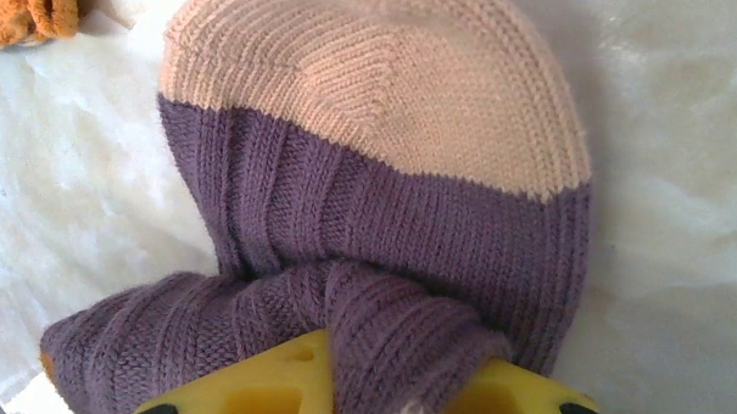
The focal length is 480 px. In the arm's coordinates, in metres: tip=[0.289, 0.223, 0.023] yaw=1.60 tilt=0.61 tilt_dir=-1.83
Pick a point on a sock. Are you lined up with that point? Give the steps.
Sock: pixel (377, 182)
Where the gripper would land if it went straight down: (407, 314)
Gap right in the picture ≈ -0.002 m
Gap up in the picture ≈ 0.033 m
Picture right, in the arm's axes = (cos(yaw), sin(yaw)) = (cos(1.60), sin(1.60)) = (-0.029, 1.000)
Picture up, in the arm's axes = (-sin(yaw), cos(yaw)) = (-1.000, -0.029)
Move = gap right × picture right + gap up × picture up = -0.002 × (-0.029, 1.000) + 0.033 × (-1.000, -0.029) = (-0.033, -0.003) m
Goal = tip + move = (0.289, 0.223) + (-0.033, -0.003) = (0.256, 0.220) m
Distance to move = √((-0.033)² + (-0.003)²) = 0.033 m
Lined up (within 0.02 m)? 0.033 ≥ 0.02, so no
